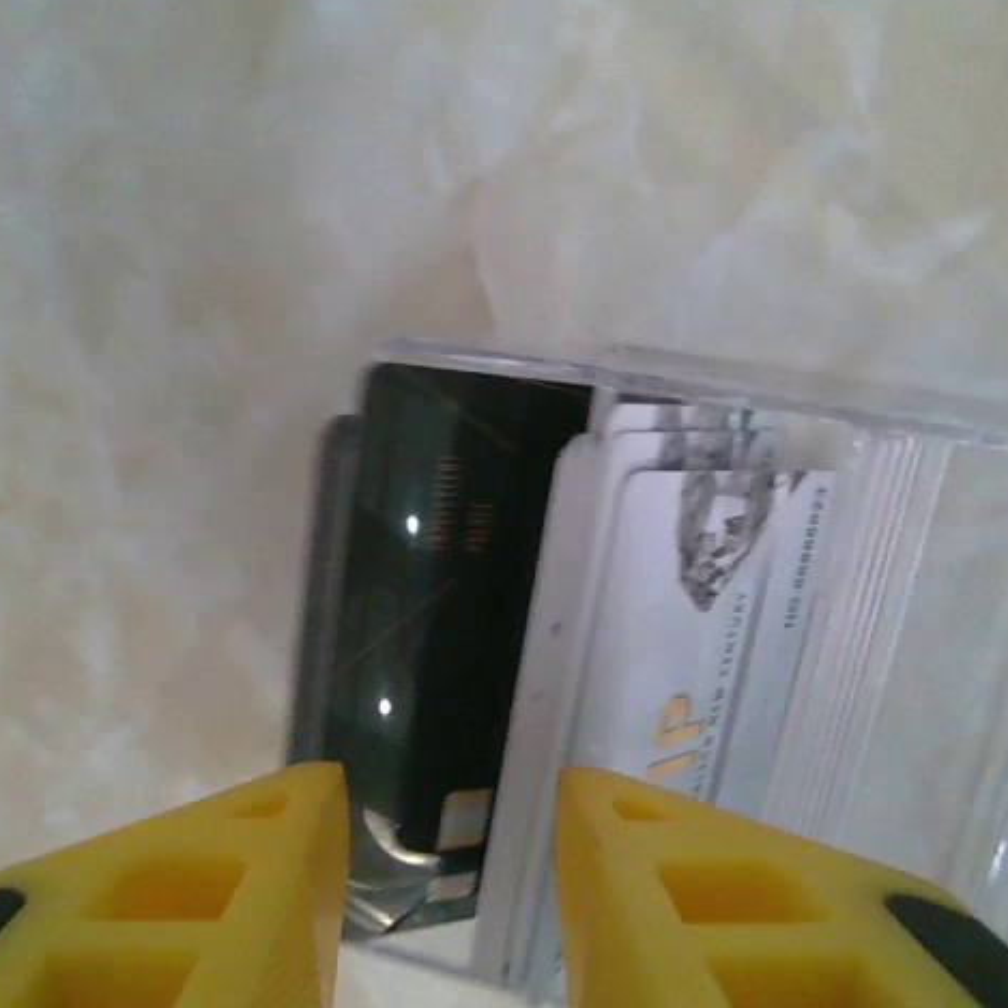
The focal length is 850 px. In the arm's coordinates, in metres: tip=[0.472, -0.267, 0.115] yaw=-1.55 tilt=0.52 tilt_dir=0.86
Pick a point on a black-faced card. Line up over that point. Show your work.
Black-faced card: at (437, 579)
Going straight down, the gripper lands at: (524, 724)
Offset right in the picture ≈ -0.016 m
Offset up in the picture ≈ 0.018 m
Picture right, in the arm's axes = (cos(yaw), sin(yaw)) = (cos(-1.55), sin(-1.55)) = (0.021, -1.000)
Picture up, in the arm's axes = (-sin(yaw), cos(yaw)) = (1.000, 0.021)
Move = offset right * picture right + offset up * picture up = -0.016 * (0.021, -1.000) + 0.018 * (1.000, 0.021) = (0.018, 0.016) m
New position = tip + move = (0.472, -0.267) + (0.018, 0.016) = (0.490, -0.251) m
Length of the move = sqrt(0.018^2 + 0.016^2) = 0.024 m
Lined up to begin with (within 0.02 m)? 0.024 >= 0.02, so no
